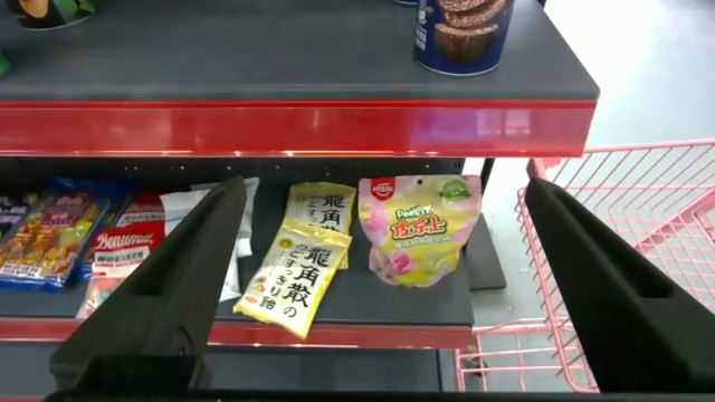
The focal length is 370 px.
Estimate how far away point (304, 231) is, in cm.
65.5
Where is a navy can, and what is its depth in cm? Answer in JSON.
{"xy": [463, 26], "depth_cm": 23.3}
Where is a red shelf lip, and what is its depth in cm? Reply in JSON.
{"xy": [420, 127], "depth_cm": 25.4}
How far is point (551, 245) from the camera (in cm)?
11.3
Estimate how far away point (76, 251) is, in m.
0.63
